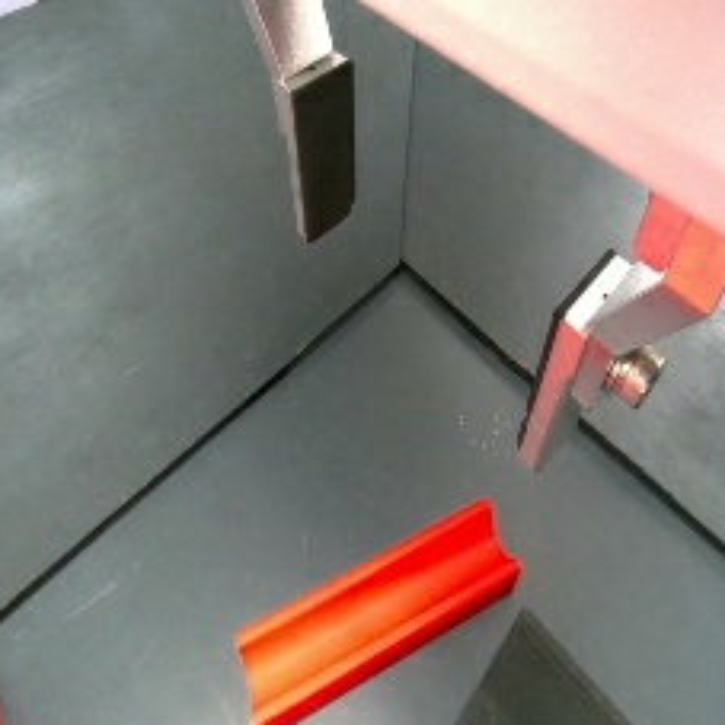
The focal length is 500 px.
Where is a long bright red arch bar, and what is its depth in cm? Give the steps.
Position in the image: (346, 630)
Edge pixels: (250, 687), (497, 540)
Size in pixels = √((497 − 250)² + (687 − 540)²) = 287 px
Physical size ≈ 14.8 cm
Distance from the camera = focal length × physical size / size in pixels = 500 × 14.8 / 287 = 25.8 cm
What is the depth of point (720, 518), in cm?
29.6
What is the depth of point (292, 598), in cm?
29.0
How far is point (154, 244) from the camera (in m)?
0.311
